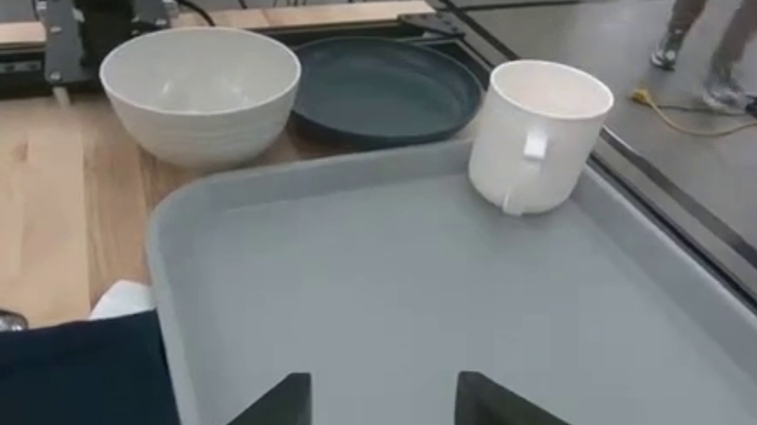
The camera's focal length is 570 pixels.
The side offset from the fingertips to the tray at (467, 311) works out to 7.9 centimetres right.
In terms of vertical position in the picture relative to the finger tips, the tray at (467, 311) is further up.
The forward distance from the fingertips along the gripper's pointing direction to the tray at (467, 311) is 25.2 centimetres.
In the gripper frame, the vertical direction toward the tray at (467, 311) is down.
